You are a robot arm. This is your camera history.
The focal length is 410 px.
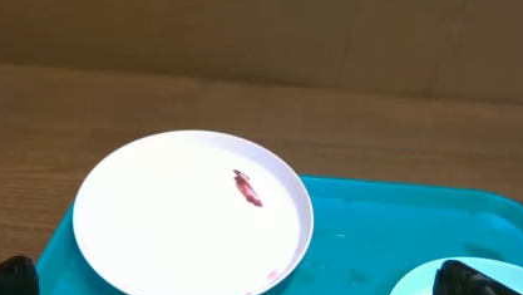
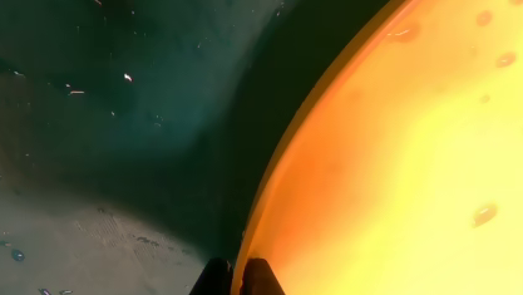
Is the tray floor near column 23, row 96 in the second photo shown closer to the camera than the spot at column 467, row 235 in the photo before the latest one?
Yes.

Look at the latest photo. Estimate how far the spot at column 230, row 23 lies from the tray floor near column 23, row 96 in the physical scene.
40 mm.

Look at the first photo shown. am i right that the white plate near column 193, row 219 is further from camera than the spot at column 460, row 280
Yes.

